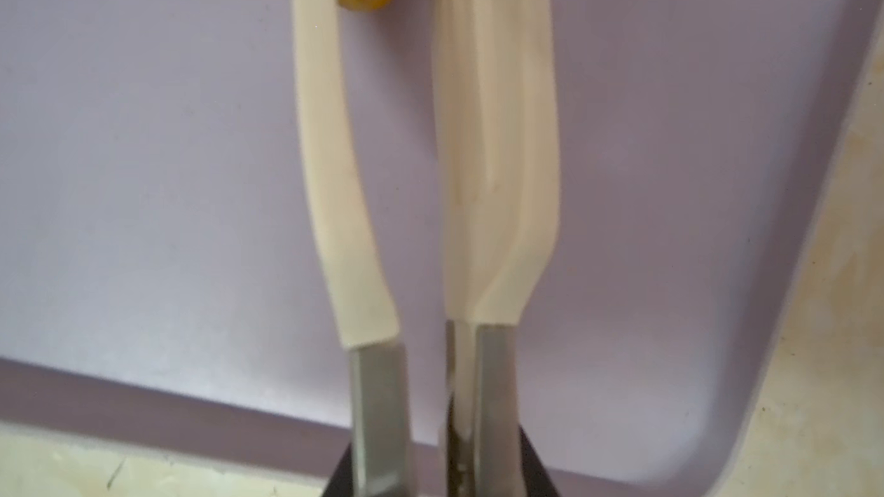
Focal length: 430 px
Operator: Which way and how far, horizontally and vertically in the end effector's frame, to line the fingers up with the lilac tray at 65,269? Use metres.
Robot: Left 0.091 metres and up 0.027 metres.
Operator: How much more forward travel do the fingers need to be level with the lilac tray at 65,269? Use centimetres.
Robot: 3.0 centimetres.
